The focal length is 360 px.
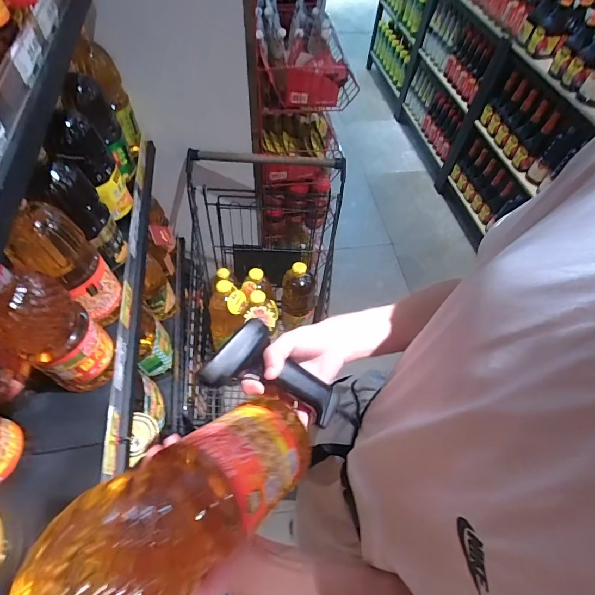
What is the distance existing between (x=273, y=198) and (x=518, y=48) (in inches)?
42.53

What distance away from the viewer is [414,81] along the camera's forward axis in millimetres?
2027

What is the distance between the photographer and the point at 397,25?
2131 mm

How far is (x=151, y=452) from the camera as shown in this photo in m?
0.334

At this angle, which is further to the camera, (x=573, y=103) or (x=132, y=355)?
(x=573, y=103)

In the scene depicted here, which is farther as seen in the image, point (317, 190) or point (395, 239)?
point (395, 239)

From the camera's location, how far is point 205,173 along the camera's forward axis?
42.76 inches

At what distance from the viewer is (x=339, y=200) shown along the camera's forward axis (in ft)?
3.354

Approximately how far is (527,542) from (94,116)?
2.856ft

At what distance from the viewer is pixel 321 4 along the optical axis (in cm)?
103.8

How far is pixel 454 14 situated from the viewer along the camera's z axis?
164.5 cm

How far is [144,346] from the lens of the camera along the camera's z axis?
883 mm

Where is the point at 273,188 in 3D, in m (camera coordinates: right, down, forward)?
(-0.083, -0.373, 1.220)

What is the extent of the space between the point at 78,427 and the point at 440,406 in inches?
22.11

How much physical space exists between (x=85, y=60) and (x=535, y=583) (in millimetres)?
1013

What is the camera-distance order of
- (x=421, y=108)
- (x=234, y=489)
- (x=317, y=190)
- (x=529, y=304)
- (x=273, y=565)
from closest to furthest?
(x=529, y=304), (x=234, y=489), (x=273, y=565), (x=317, y=190), (x=421, y=108)

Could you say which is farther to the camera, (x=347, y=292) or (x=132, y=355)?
(x=347, y=292)

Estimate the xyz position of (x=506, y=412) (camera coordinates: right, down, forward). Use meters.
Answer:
(0.135, 0.074, 0.230)

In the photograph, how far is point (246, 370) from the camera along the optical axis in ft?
1.311

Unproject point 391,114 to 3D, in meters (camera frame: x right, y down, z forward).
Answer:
(0.616, -1.194, 2.329)

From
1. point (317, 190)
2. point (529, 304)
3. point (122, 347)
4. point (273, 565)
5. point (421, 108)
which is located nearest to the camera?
point (529, 304)

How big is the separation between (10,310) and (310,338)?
362mm

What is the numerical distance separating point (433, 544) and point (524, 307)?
19.3 centimetres
